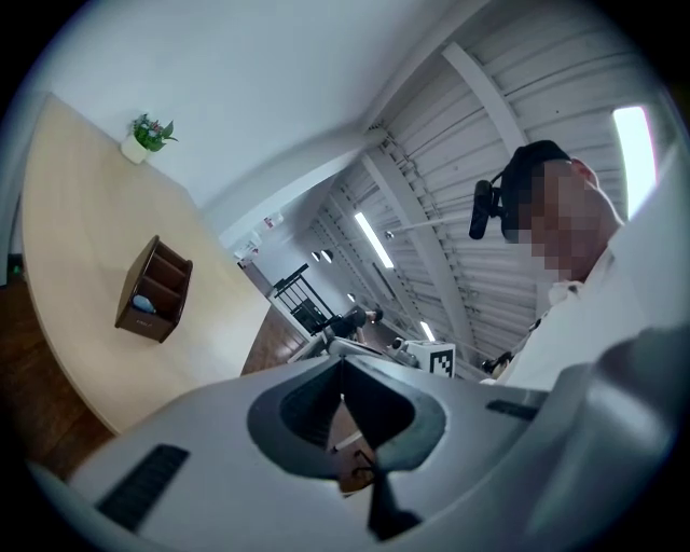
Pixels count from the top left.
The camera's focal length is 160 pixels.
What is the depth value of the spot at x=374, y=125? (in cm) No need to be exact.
Approximately 157 centimeters.
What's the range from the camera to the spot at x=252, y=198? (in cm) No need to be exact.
Approximately 129 centimeters.
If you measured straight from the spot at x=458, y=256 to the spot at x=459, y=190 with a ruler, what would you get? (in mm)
1002 millimeters
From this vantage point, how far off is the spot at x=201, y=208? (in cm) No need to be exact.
105 centimeters.
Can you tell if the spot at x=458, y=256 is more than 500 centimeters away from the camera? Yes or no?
no
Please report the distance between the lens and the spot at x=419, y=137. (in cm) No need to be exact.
The depth is 140 centimeters.
